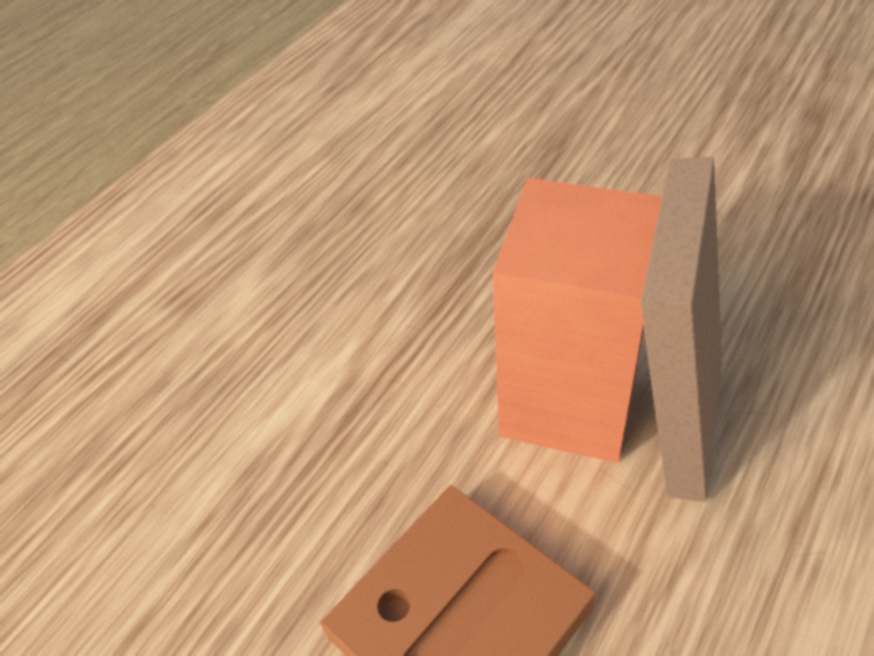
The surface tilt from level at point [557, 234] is 0 deg.
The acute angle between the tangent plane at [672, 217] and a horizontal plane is 12 deg.
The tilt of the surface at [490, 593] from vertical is 90 deg.
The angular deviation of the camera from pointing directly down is 40 deg.
